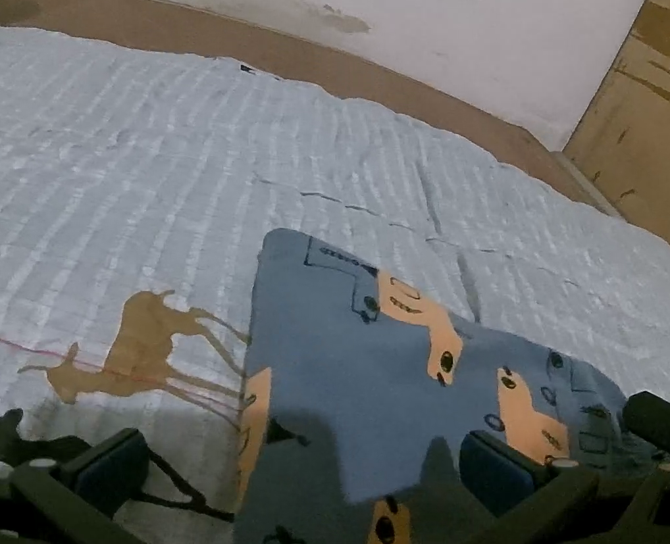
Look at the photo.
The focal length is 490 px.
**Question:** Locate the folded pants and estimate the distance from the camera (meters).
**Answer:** (366, 361), 0.182 metres

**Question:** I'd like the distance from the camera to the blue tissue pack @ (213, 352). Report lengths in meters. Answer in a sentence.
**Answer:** This photo doesn't show any blue tissue pack.

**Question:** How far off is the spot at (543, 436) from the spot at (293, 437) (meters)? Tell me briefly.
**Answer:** Approximately 0.106 metres.

